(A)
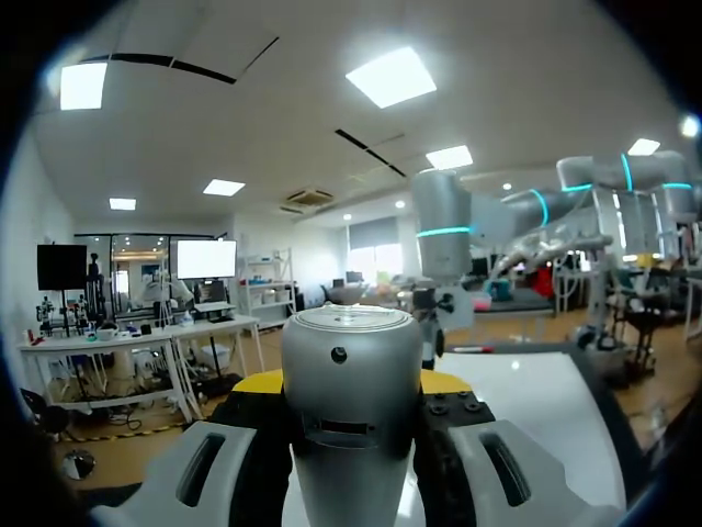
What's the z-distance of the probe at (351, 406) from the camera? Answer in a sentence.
Along the camera's viewing axis, the probe at (351, 406) is 0.07 metres out.
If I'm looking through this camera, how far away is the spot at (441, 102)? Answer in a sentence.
The spot at (441, 102) sits 1.73 metres from the camera.
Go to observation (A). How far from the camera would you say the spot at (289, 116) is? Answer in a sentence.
From the look of it, the spot at (289, 116) is 1.86 metres from the camera.
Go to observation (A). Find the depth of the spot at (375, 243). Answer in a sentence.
Looking through the camera, the spot at (375, 243) is about 5.81 metres away.
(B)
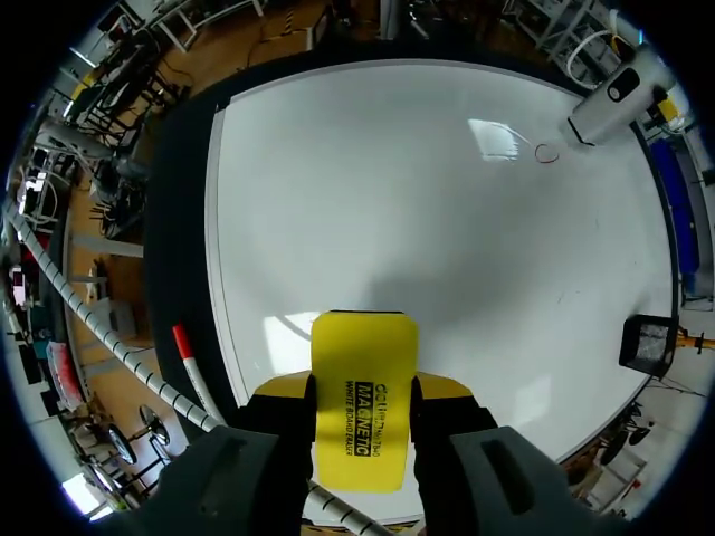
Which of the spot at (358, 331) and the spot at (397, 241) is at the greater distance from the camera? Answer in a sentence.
Ranking the spot at (358, 331) and the spot at (397, 241) by depth, the farther comes out as the spot at (397, 241).
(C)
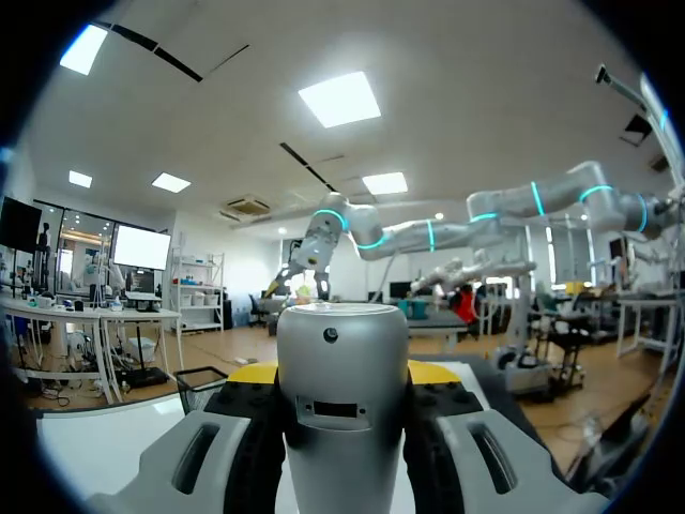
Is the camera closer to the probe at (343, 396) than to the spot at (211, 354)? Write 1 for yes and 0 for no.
1
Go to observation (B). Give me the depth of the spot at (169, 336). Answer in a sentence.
The distance from the camera to the spot at (169, 336) comes out to 0.20 metres.
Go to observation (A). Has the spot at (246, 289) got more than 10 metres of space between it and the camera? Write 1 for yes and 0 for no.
0
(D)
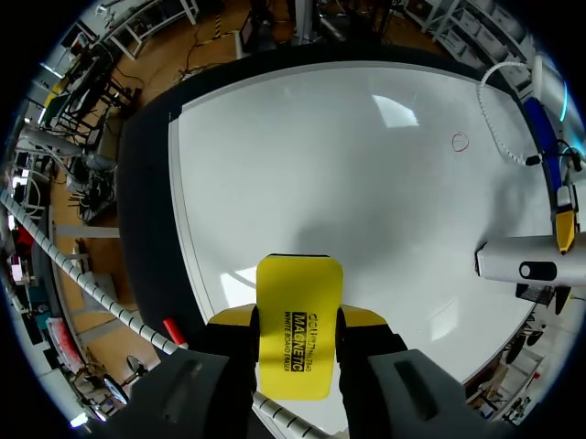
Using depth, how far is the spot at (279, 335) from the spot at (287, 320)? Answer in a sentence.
The vector from the spot at (279, 335) to the spot at (287, 320) has a length of 0.01 metres.
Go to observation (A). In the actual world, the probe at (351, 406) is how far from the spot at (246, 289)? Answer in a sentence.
The real-world distance between the probe at (351, 406) and the spot at (246, 289) is approximately 4.73 metres.
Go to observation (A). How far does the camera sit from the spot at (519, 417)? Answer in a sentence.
The spot at (519, 417) lies at roughly 0.30 metres from the camera.
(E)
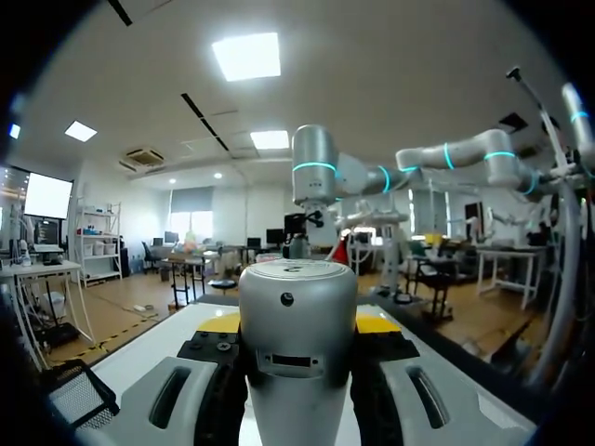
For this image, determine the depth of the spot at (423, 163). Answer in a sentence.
The spot at (423, 163) lies at roughly 0.61 metres from the camera.
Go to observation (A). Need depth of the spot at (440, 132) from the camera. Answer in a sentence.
The range from the camera to the spot at (440, 132) is 2.28 metres.
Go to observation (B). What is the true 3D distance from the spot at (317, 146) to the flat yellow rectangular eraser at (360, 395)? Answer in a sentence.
As the crow flies, the spot at (317, 146) to the flat yellow rectangular eraser at (360, 395) is 0.21 metres.
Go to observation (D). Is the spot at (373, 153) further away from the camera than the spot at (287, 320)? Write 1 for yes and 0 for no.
1
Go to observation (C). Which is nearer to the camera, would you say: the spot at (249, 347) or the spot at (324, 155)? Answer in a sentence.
In the depth comparison of the spot at (249, 347) and the spot at (324, 155), the closer one is the spot at (324, 155).
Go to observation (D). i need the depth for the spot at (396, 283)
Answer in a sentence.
From the lens, the spot at (396, 283) is about 0.18 metres away.
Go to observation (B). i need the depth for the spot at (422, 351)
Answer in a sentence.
The distance from the camera to the spot at (422, 351) is 0.19 metres.
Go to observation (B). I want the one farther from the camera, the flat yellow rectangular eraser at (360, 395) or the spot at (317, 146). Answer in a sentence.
In terms of distance to the camera, between the flat yellow rectangular eraser at (360, 395) and the spot at (317, 146) the larger belongs to the spot at (317, 146).
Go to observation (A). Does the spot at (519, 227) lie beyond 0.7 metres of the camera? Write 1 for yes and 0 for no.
0
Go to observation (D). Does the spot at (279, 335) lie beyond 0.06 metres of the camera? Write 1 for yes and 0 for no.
1
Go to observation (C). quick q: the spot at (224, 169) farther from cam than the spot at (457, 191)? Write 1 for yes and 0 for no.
0
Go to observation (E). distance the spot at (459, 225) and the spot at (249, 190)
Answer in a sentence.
A string stretched from the spot at (459, 225) to the spot at (249, 190) would measure 5.81 metres.
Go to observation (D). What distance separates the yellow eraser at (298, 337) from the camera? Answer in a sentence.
From where the picture was taken, the yellow eraser at (298, 337) is about 0.09 metres away.
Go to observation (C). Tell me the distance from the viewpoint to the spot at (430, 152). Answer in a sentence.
Relative to the camera, the spot at (430, 152) sits at a depth of 2.44 metres.
